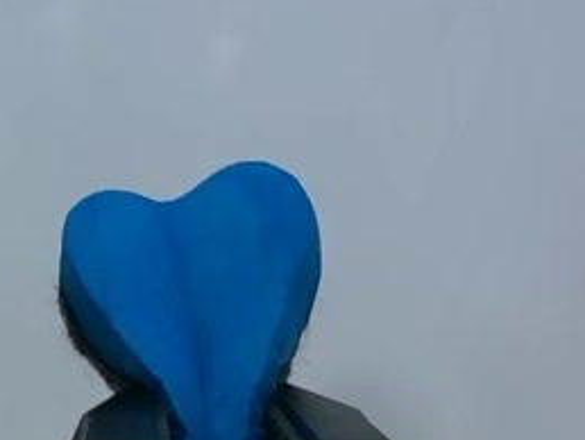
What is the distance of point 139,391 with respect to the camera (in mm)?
91

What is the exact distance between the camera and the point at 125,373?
93 mm

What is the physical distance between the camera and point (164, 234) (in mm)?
105

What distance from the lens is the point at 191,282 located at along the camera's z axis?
0.329ft

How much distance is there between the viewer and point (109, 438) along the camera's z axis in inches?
3.01

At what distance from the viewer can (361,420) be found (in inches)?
3.25

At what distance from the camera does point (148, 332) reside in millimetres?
94
